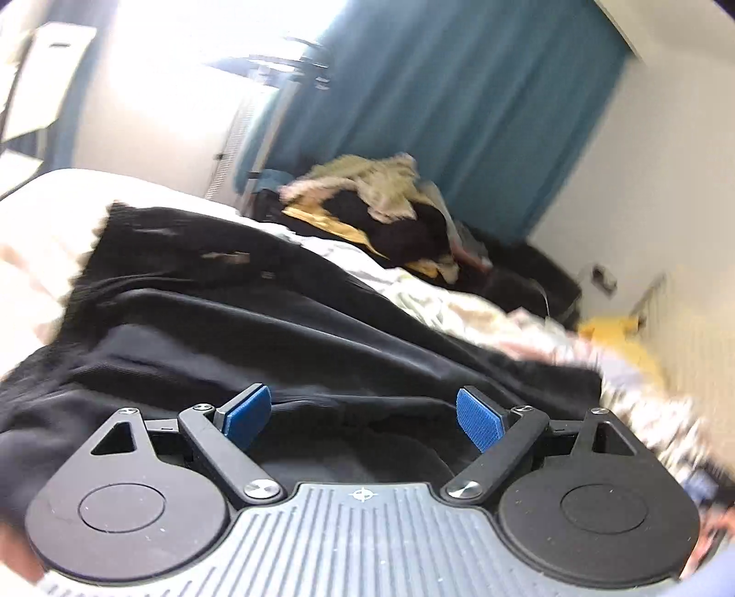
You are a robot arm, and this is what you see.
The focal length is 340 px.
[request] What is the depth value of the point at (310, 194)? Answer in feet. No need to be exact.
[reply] 4
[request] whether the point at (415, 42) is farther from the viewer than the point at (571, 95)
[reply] No
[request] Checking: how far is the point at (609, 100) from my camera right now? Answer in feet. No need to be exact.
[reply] 5
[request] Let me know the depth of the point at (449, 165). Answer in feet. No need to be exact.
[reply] 5
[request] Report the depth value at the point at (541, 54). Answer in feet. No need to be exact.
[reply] 4
